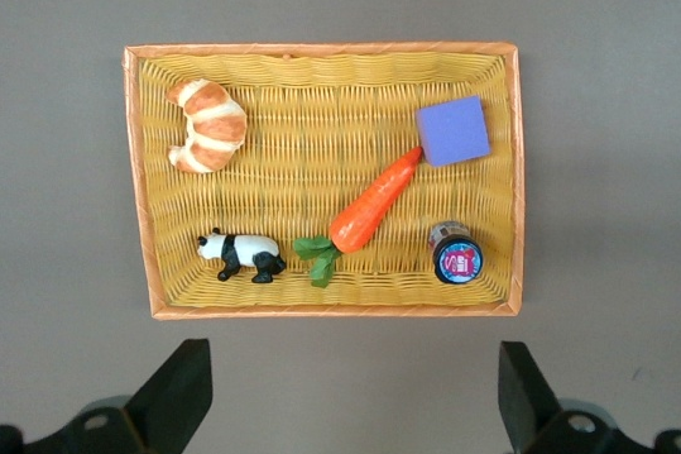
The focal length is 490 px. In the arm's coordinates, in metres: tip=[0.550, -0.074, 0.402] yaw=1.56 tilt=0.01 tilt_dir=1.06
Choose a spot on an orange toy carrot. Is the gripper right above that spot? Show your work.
Orange toy carrot: at (351, 229)
Where the gripper would land: (372, 211)
Error right in the image ≈ -0.023 m
Error up in the image ≈ -0.017 m
Image right, in the arm's axes = (cos(yaw), sin(yaw)) = (cos(1.56), sin(1.56)) = (0.011, 1.000)
Image up, in the arm's axes = (-sin(yaw), cos(yaw)) = (-1.000, 0.011)
Move = error right × image right + error up × image up = -0.023 × (0.011, 1.000) + (-0.017) × (-1.000, 0.011) = (0.017, -0.023) m
Target = tip + move = (0.550, -0.074) + (0.017, -0.023) = (0.567, -0.097) m
Distance to move = √(0.017² + (-0.023)²) = 0.029 m
Lined up (within 0.02 m)? 0.029 ≥ 0.02, so no
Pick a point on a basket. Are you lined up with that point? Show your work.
Basket: at (329, 109)
Where the gripper would land: (372, 211)
Error right in the image ≈ -0.046 m
Error up in the image ≈ 0.112 m
Image right, in the arm's axes = (cos(yaw), sin(yaw)) = (cos(1.56), sin(1.56)) = (0.011, 1.000)
Image up, in the arm's axes = (-sin(yaw), cos(yaw)) = (-1.000, 0.011)
Move = error right × image right + error up × image up = -0.046 × (0.011, 1.000) + 0.112 × (-1.000, 0.011) = (-0.113, -0.045) m
Target = tip + move = (0.550, -0.074) + (-0.113, -0.045) = (0.437, -0.119) m
Distance to move = √((-0.113)² + (-0.045)²) = 0.122 m
Lined up (within 0.02 m)? 0.122 ≥ 0.02, so no
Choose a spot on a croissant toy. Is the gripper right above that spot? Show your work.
Croissant toy: at (217, 119)
Where the gripper would land: (372, 211)
Error right in the image ≈ -0.155 m
Error up in the image ≈ 0.101 m
Image right, in the arm's axes = (cos(yaw), sin(yaw)) = (cos(1.56), sin(1.56)) = (0.011, 1.000)
Image up, in the arm's axes = (-sin(yaw), cos(yaw)) = (-1.000, 0.011)
Move = error right × image right + error up × image up = -0.155 × (0.011, 1.000) + 0.101 × (-1.000, 0.011) = (-0.103, -0.154) m
Target = tip + move = (0.550, -0.074) + (-0.103, -0.154) = (0.447, -0.228) m
Distance to move = √((-0.103)² + (-0.154)²) = 0.185 m
Lined up (within 0.02 m)? 0.185 ≥ 0.02, so no
